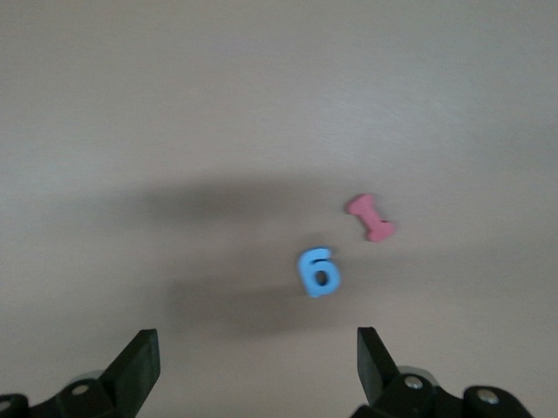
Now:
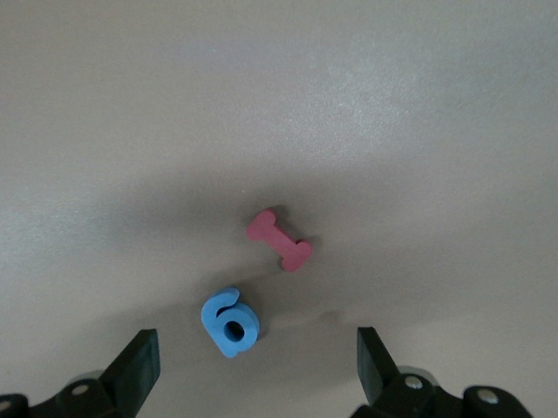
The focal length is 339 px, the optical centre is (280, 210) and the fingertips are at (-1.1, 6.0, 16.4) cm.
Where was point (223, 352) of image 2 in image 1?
[309, 292]
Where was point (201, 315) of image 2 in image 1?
[298, 262]
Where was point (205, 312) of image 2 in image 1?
[301, 260]
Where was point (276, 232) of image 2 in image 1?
[369, 212]
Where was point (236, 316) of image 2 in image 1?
[326, 267]
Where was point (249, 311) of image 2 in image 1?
[335, 266]
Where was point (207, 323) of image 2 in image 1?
[301, 268]
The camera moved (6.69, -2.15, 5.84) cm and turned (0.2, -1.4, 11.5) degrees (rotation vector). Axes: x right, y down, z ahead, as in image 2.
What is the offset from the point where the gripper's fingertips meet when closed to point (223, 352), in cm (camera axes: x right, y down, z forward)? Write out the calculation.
Match in image 1: (309, 292)
Lens distortion: small
Corrected for the turn = (309, 292) rotated by (-0.2, 1.4, -11.5) degrees = (333, 285)
Parallax in x = 333 - 223 = 110 px
Pixels from centre = 333 - 280 = 53 px
Depth = (focal length × move right - pixels from centre × move ahead) / parallax = (339 × 6.69 - 53 × 5.84) / 110 = (2267.91 - 309.52) / 110 = 1958.39 / 110 = 17.8 cm
Right of the camera = (x - centre x) × depth / focal length = (223 - 280) × 17.8 / 339 = -3.0 cm
Down from the camera = (y - centre y) × depth / focal length = (352 - 210) × 17.8 / 339 = 7.5 cm
From the fingertips = (right, down, depth) - fingertips = (-3.0, 7.5, 17.8) - (-1.1, 6.0, 16.4) = (-1.9, 1.5, 1.4) cm
If I closed now, would that point be between the fingertips? maybe
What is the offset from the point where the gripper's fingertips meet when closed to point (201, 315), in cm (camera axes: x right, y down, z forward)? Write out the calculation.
Match in image 1: (298, 262)
Lens distortion: small
Corrected for the turn = (298, 262) rotated by (-0.2, 1.4, -11.5) degrees = (316, 258)
Parallax in x = 316 - 201 = 115 px
Pixels from centre = 316 - 280 = 36 px
Depth = (focal length × move right - pixels from centre × move ahead) / parallax = (339 × 6.69 - 36 × 5.84) / 115 = (2267.91 - 210.24) / 115 = 2057.67 / 115 = 17.9 cm
Right of the camera = (x - centre x) × depth / focal length = (201 - 280) × 17.9 / 339 = -4.2 cm
Down from the camera = (y - centre y) × depth / focal length = (315 - 210) × 17.9 / 339 = 5.5 cm
From the fingertips = (right, down, depth) - fingertips = (-4.2, 5.5, 17.9) - (-1.1, 6.0, 16.4) = (-3.1, -0.5, 1.5) cm
If I closed now, would that point be between the fingertips? no
